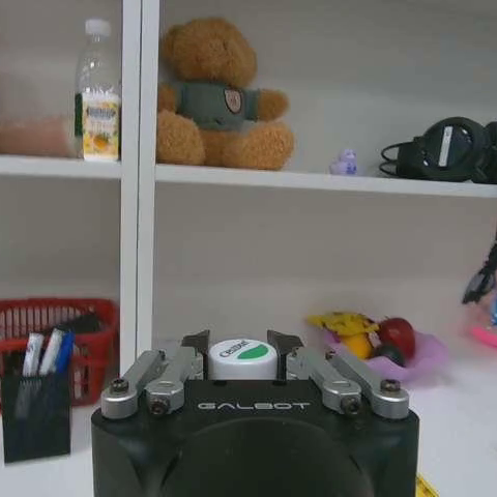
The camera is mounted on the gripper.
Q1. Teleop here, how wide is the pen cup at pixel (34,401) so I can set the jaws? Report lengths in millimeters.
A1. 72 mm

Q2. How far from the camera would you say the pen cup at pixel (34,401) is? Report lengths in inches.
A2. 18.0 in

